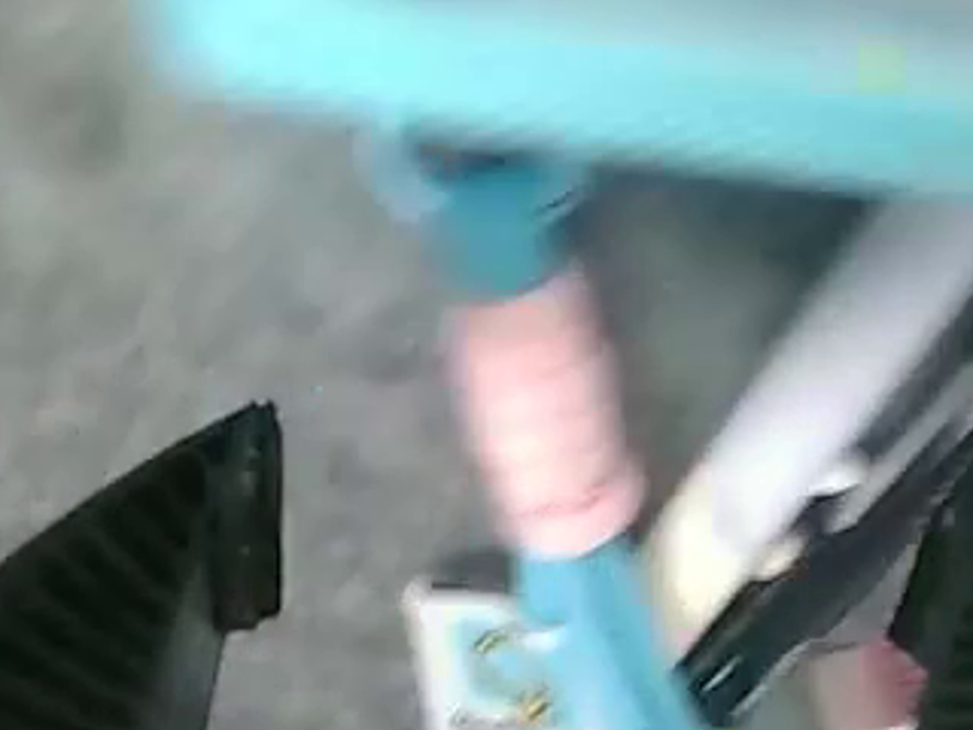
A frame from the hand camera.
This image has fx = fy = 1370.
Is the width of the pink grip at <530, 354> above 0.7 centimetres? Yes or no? yes
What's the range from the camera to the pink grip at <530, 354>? Around 14.8 centimetres.
